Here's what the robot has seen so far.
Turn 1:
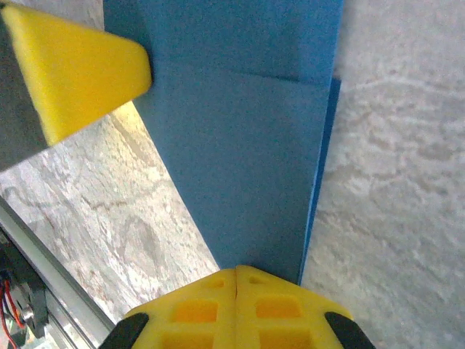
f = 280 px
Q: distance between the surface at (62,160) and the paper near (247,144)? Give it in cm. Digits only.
13.8

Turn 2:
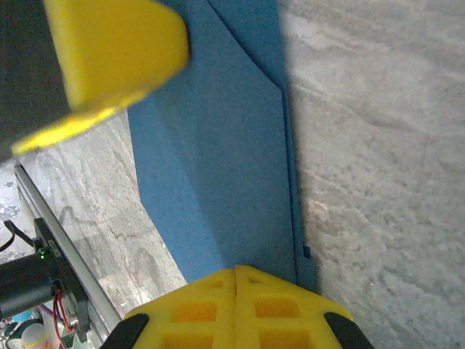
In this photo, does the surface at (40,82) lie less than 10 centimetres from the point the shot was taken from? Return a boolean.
True

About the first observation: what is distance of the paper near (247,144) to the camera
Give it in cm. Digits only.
7.8

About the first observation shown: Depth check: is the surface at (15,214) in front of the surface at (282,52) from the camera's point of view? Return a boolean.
False

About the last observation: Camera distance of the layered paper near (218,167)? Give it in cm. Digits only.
9.1

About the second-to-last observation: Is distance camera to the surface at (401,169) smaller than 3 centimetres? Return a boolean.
False

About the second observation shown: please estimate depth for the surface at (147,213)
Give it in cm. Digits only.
13.8

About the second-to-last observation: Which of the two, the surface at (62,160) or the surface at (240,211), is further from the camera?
surface at (62,160)

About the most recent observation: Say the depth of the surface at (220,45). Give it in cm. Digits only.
7.9

